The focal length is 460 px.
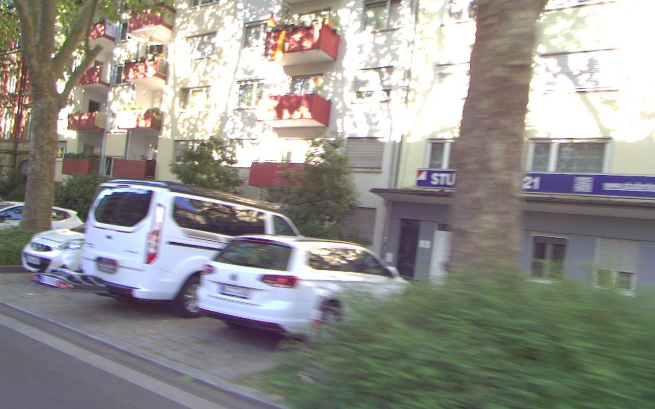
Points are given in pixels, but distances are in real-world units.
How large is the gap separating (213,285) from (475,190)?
3.56 m

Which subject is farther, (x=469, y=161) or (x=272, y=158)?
(x=272, y=158)

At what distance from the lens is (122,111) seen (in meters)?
28.1

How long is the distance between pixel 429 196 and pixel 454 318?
39.8ft

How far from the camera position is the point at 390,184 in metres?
18.4

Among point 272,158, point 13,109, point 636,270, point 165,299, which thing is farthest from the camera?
point 13,109

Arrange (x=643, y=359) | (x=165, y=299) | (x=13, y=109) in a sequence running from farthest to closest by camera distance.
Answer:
1. (x=13, y=109)
2. (x=165, y=299)
3. (x=643, y=359)

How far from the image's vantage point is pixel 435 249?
56.1 ft

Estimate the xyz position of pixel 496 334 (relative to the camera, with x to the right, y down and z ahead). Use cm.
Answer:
(141, 104, 372)

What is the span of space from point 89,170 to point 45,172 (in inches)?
755

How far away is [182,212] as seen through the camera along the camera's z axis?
7248 mm

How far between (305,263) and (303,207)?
10.4 metres

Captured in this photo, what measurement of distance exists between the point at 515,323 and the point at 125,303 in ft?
21.6

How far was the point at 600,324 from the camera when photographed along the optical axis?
156 inches

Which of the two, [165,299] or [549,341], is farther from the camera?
[165,299]

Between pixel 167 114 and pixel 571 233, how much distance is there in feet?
70.7

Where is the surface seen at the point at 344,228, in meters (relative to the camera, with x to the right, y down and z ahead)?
(0.74, 1.00, 19.53)

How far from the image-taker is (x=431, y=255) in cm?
1699

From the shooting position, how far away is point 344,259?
690 centimetres

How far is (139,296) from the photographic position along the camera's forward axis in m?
6.92

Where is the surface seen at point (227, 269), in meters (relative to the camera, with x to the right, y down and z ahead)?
(-1.29, 0.82, 6.08)

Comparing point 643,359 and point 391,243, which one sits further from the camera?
point 391,243

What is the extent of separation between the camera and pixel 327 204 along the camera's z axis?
1693 centimetres
